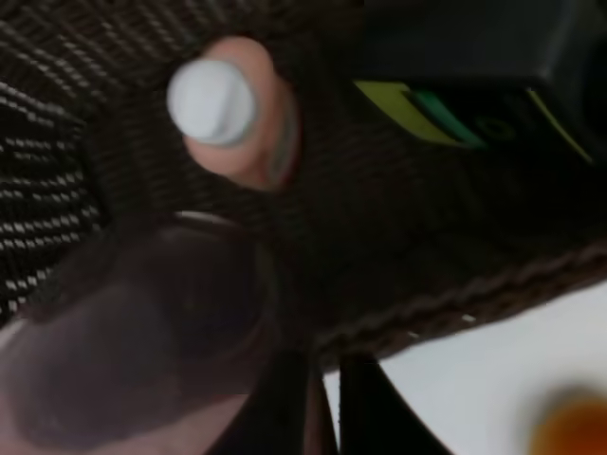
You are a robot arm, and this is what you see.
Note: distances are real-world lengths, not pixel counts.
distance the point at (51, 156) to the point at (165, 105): 6.3 cm.
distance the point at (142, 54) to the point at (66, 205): 8.5 cm.
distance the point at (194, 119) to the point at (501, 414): 20.4 cm.
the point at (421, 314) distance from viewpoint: 19.1 cm.
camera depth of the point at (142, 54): 28.8 cm.
